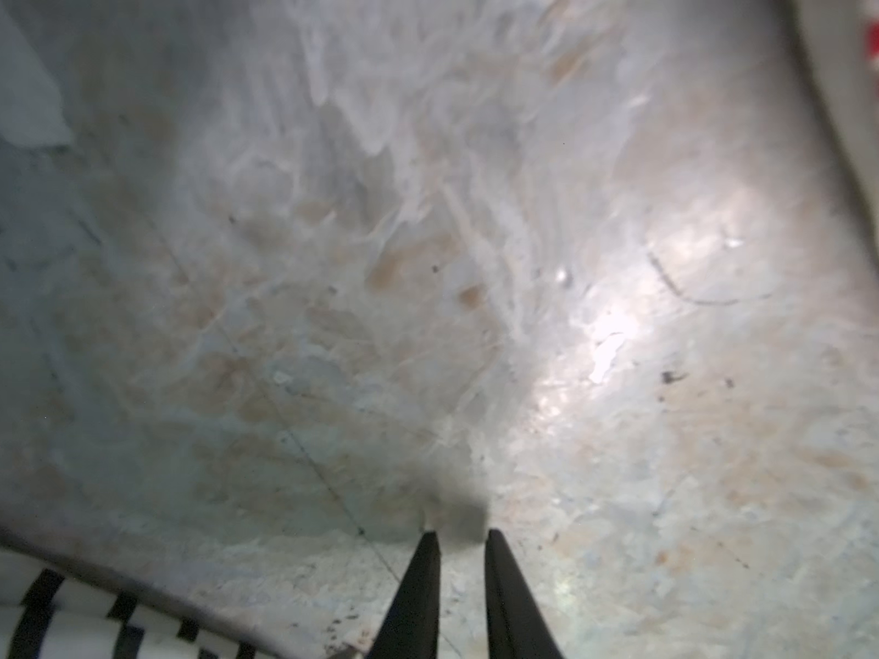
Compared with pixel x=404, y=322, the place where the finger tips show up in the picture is lower.
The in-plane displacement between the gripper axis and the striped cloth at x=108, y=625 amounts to 9.3 centimeters left and 2.0 centimeters down.
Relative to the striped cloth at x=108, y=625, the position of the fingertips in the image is higher.
